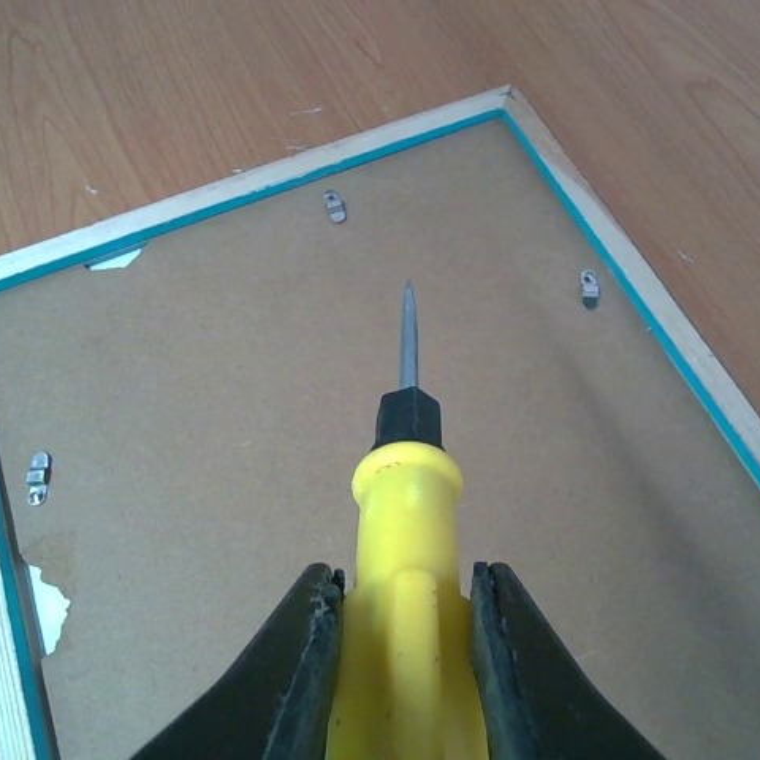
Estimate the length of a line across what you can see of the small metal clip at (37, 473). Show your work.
Real size: about 2.4 cm
Endpoints: (34, 506), (40, 452)
Size in pixels = sqrt((40 - 34)^2 + (506 - 452)^2) = 54 px
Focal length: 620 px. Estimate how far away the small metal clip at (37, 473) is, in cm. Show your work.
Distance from the camera = focal length * real size / size in pixels = 620 * 2.4 / 54 = 27.6 cm
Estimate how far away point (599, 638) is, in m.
0.255
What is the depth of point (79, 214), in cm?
34.3
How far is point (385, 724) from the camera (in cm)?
7.5
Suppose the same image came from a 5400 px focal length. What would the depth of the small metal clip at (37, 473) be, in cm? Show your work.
Distance from the camera = focal length * real size / size in pixels = 5400 * 2.4 / 54 = 240.0 cm
